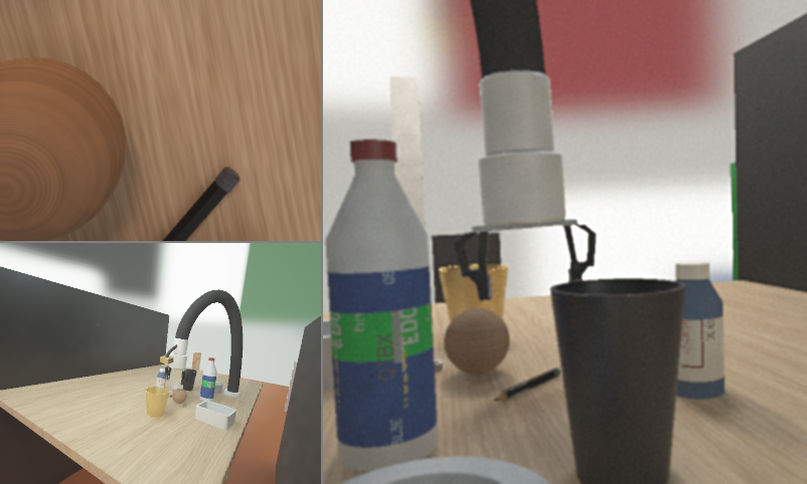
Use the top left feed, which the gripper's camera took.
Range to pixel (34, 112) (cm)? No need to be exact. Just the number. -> 13
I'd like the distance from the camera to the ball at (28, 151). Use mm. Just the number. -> 126
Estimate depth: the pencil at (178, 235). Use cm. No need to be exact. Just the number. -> 20
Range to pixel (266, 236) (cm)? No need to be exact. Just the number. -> 21
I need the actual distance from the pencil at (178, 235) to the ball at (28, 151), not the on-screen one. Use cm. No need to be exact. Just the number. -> 10
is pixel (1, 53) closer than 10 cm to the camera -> Nope
